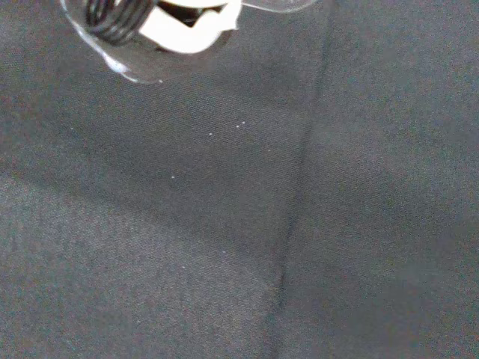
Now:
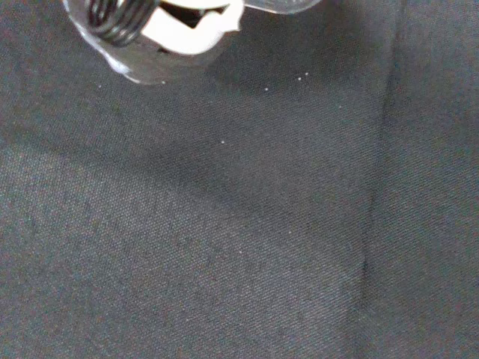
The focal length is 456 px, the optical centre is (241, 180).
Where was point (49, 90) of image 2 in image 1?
[30, 131]
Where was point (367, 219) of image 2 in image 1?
[285, 242]
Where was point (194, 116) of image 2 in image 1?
[150, 155]
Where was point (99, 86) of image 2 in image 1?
[72, 129]
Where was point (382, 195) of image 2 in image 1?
[298, 223]
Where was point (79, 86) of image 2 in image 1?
[55, 129]
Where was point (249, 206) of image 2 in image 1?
[192, 230]
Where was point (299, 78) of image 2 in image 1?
[237, 127]
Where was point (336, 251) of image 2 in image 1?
[260, 267]
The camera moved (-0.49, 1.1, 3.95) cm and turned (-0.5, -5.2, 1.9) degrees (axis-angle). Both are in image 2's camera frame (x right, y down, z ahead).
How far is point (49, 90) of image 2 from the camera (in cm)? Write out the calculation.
In image 1: (30, 131)
Lens distortion: small
Corrected for the turn = (30, 131) rotated by (0.5, 5.2, -1.9) degrees = (77, 135)
Shift in y = 135 − 90 = 45 px
Pixels from centre = 135 − 180 = -45 px
Depth = (focal length × move down − pixels from centre × move ahead) / shift = (456 × 1.1 − (-45) × 3.95) / 45 = (501.6 − (-177.75)) / 45 = 679.35 / 45 = 15.1 cm
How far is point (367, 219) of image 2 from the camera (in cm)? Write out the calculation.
In image 1: (285, 242)
Lens distortion: small
Corrected for the turn = (285, 242) rotated by (0.5, 5.2, -1.9) degrees = (329, 237)
Shift in x = 329 − 367 = -38 px
Pixels from centre = 329 − 241 = 88 px
Depth = (focal length × move right − pixels from centre × move ahead) / shift = (456 × (-0.49) − 88 × 3.95) / (-38) = (-223.44 − 347.6) / (-38) = -571.04 / (-38) = 15.0 cm
